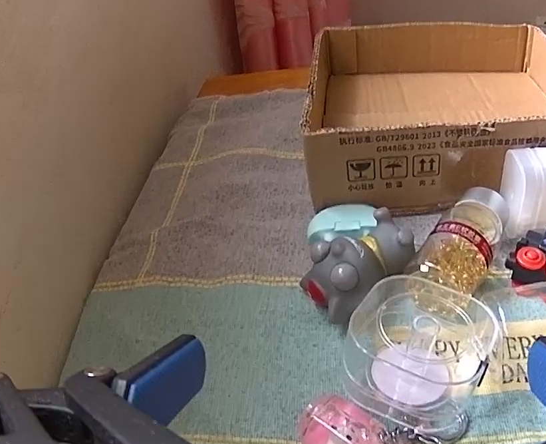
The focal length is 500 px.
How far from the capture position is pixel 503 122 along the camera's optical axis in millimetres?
318

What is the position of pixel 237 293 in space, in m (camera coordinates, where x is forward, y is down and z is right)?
(0.348, 0.050, -0.026)

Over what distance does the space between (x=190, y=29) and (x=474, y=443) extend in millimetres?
615

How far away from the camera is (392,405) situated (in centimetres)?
23.5

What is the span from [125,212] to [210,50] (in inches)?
15.10

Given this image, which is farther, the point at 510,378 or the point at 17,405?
the point at 510,378

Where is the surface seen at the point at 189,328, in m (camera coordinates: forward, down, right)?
(0.332, 0.072, -0.058)

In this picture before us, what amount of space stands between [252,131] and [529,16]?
4.239 ft

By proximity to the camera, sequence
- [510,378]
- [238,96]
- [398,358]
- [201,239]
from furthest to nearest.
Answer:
[238,96]
[201,239]
[510,378]
[398,358]

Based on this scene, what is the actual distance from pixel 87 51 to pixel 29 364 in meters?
0.253

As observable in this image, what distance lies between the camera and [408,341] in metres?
0.237

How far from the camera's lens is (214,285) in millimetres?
360

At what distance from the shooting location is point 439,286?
0.270 m

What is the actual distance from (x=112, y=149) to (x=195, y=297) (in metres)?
0.174

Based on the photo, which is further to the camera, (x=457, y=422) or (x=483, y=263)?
(x=483, y=263)

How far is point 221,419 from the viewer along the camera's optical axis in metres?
0.273

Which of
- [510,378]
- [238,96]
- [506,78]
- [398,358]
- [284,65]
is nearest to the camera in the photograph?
[398,358]

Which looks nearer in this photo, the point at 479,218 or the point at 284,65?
the point at 479,218

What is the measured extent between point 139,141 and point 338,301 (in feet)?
0.963

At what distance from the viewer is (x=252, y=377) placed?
11.52 inches

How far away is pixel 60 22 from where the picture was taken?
1.129 ft

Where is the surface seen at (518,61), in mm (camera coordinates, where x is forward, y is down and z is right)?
(519, -195, 286)

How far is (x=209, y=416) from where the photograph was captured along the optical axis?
0.276m
